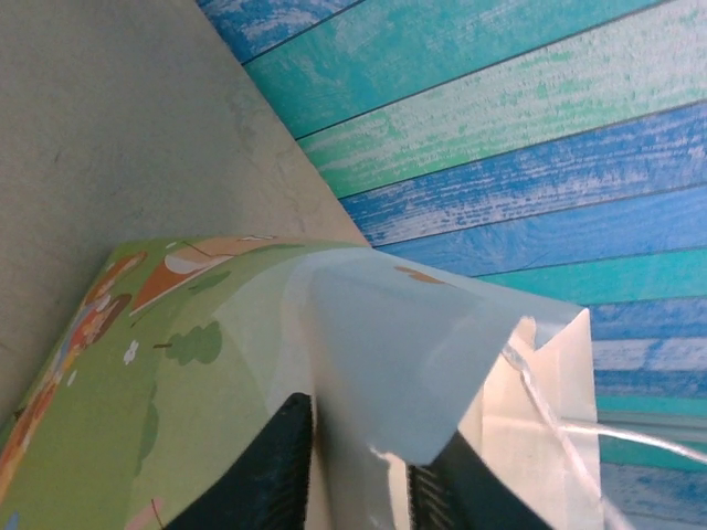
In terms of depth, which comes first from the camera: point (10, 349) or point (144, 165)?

point (10, 349)

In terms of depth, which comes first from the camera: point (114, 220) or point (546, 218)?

point (114, 220)

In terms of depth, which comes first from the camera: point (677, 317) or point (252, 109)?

point (252, 109)

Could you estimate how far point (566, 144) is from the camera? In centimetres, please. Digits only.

42

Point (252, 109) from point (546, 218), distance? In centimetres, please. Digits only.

34

